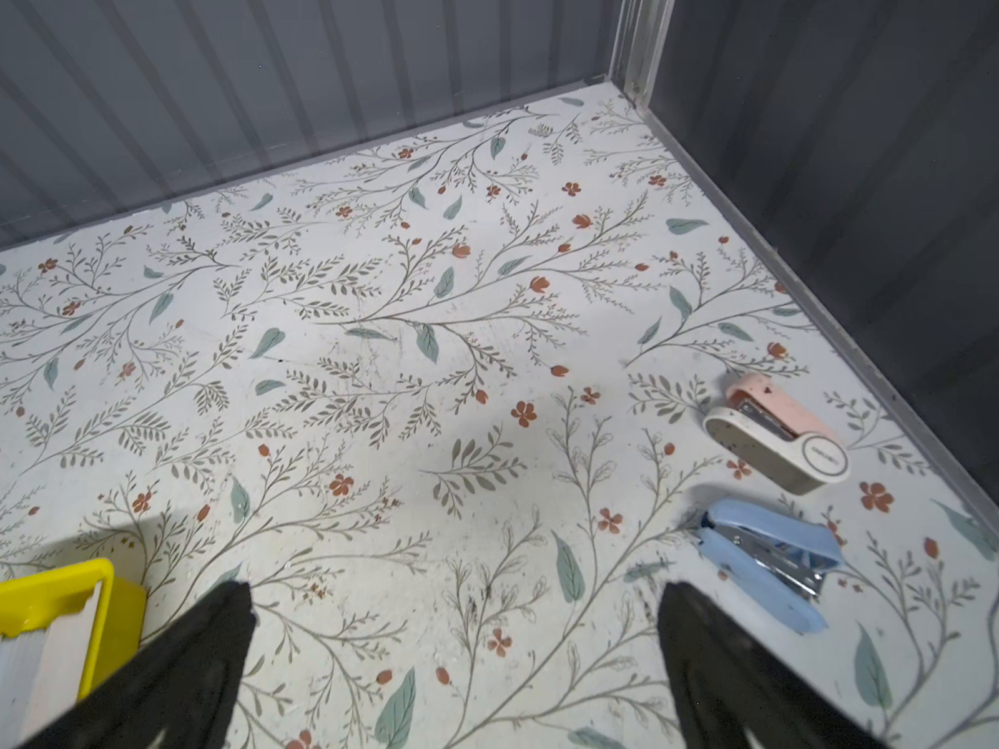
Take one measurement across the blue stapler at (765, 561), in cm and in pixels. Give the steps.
Physical span ≈ 4.1 cm
Opposite edges: (754, 598), (781, 514)
Span in pixels = √((781 − 754)² + (598 − 514)²) = 88 px
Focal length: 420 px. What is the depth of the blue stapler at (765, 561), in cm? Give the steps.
Depth = focal length × physical span / span in pixels = 420 × 4.1 / 88 = 19.6 cm
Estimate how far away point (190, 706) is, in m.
0.08
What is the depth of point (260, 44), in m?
0.39
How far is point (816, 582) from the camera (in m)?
0.20
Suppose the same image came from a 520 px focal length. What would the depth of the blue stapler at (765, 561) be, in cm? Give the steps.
Depth = focal length × physical span / span in pixels = 520 × 4.1 / 88 = 24.2 cm
